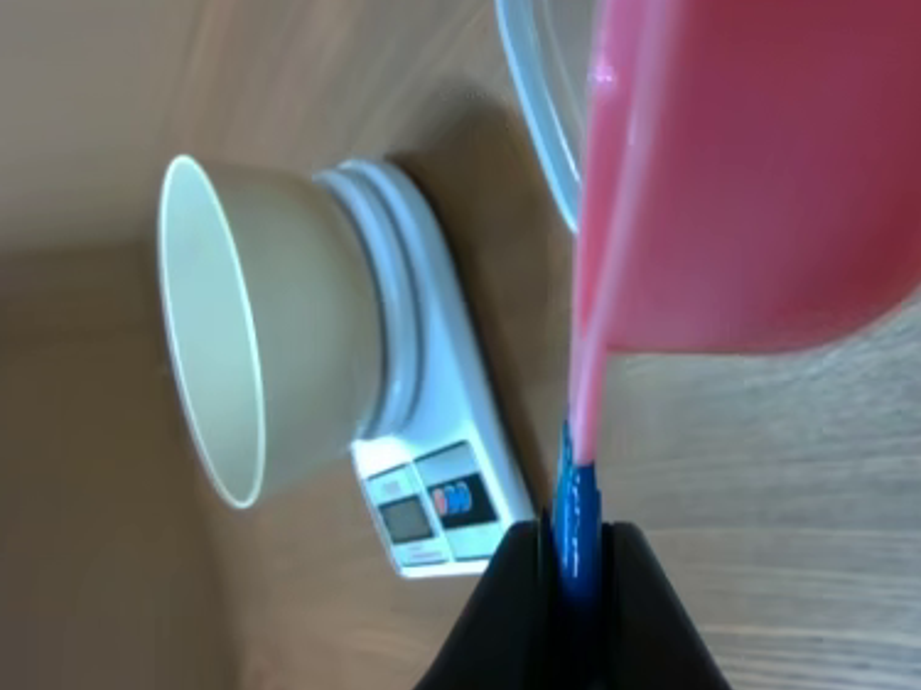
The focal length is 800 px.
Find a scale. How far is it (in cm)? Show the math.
Position in the image: (435, 467)
Edge pixels: (339, 167), (471, 573)
Span in the image = √((471 - 339)² + (573 - 167)²) = 427 px
Physical span ≈ 20.8 cm
Depth = focal length · physical span / span in the image = 800 · 20.8 / 427 = 39.0 cm
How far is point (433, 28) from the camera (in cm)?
37.0
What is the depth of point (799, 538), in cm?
24.2
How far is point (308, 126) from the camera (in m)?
0.516
